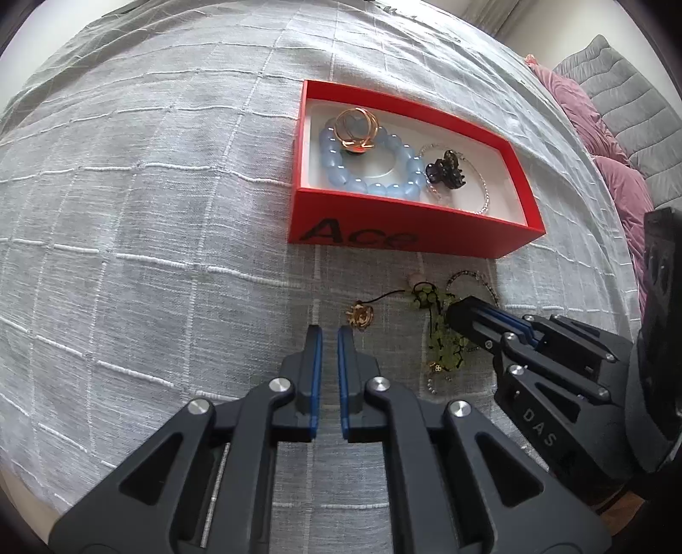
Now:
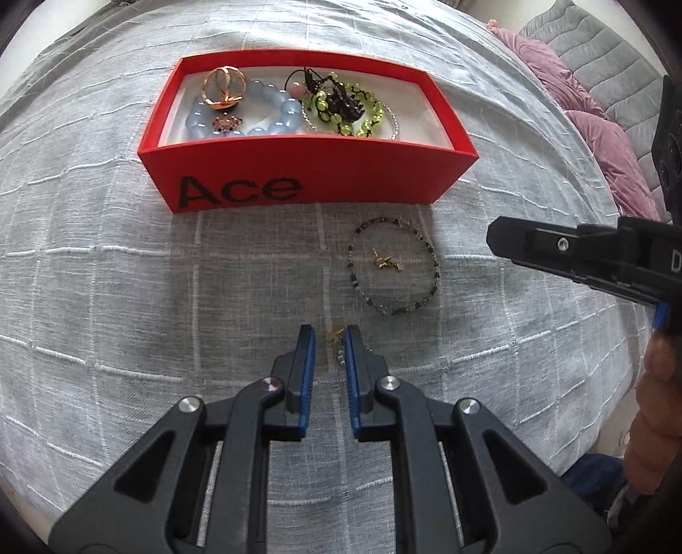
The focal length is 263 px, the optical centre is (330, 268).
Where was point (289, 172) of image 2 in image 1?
[415, 230]
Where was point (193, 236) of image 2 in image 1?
[312, 270]
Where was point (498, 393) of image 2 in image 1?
hidden
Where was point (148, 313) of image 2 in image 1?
[266, 343]
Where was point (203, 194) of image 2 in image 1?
[333, 233]
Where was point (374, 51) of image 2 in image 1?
[445, 94]
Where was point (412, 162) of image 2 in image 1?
[502, 233]
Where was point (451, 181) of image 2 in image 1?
[518, 246]
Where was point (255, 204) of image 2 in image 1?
[369, 247]
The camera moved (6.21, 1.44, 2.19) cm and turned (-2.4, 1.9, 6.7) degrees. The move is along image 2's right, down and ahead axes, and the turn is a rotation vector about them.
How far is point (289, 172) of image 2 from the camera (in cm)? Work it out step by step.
Same point in image 1: (415, 230)
Lens distortion: small
Corrected for the turn = (415, 230) rotated by (2.4, -1.9, -6.7) degrees = (400, 210)
Parallax in x = 400 - 289 = 111 px
Pixels from centre = 400 - 330 = 70 px
Depth = (focal length * move right - pixels from centre * move ahead) / parallax = (263 * 6.21 - 70 * 2.19) / 111 = (1633.23 - 153.3) / 111 = 1479.93 / 111 = 13.3 cm
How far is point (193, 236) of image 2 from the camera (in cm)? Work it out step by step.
Same point in image 1: (312, 270)
Lens distortion: too large to triangulate
Depth by eye ~ 13.5 cm
